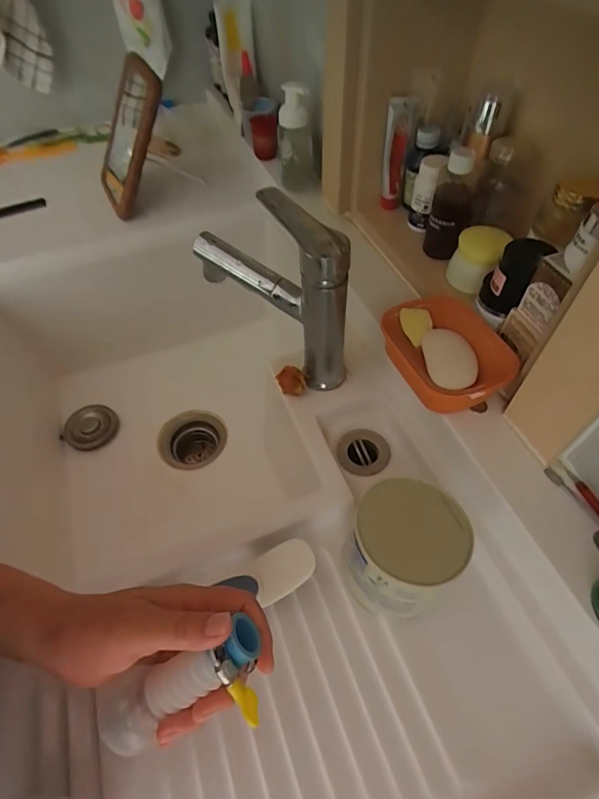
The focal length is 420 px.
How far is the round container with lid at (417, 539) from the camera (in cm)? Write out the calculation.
Endpoints: (409, 478), (409, 616)
True size ≈ 11.7 cm
Size in the image = 616 - 478 = 138 px
Depth = focal length × true size / size in the image = 420 × 11.7 / 138 = 35.6 cm
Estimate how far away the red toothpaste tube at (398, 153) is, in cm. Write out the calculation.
Endpoints: (403, 96), (387, 210)
True size ≈ 15.1 cm
Size in the image = √((403 - 387)² + (210 - 96)²) = 115 px
Depth = focal length × true size / size in the image = 420 × 15.1 / 115 = 55.1 cm
